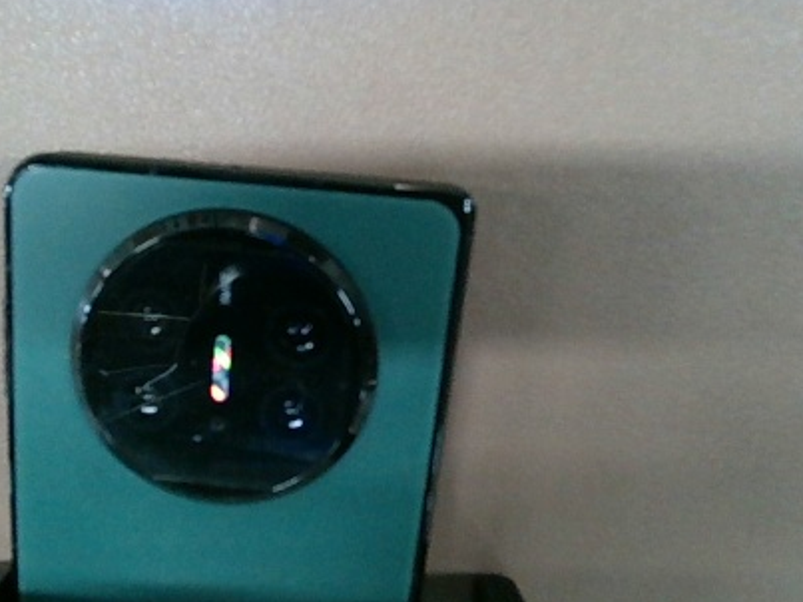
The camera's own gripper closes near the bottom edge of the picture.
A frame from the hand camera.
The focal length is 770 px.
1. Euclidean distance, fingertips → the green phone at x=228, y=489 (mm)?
51 mm.
